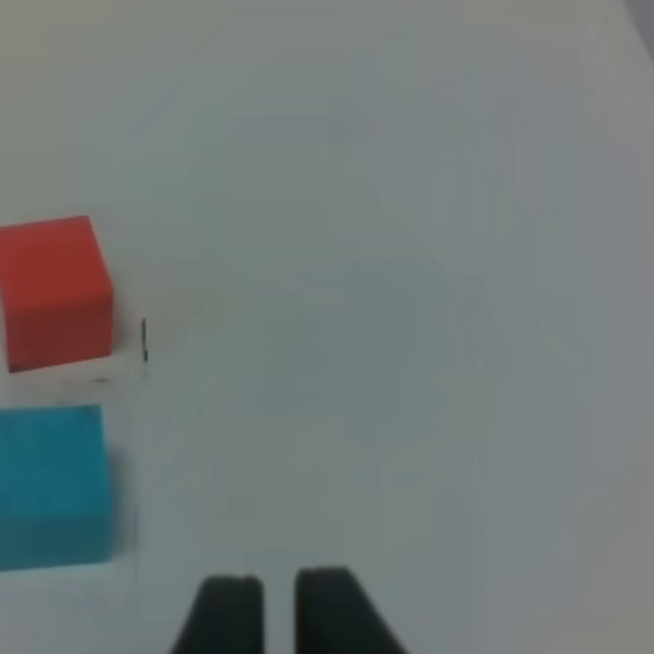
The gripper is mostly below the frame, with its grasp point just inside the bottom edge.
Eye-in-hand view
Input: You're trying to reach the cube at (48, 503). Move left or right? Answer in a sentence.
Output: To reach the cube at (48, 503), the hand has to go left.
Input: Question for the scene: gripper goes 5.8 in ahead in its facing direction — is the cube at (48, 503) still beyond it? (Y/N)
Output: Y.
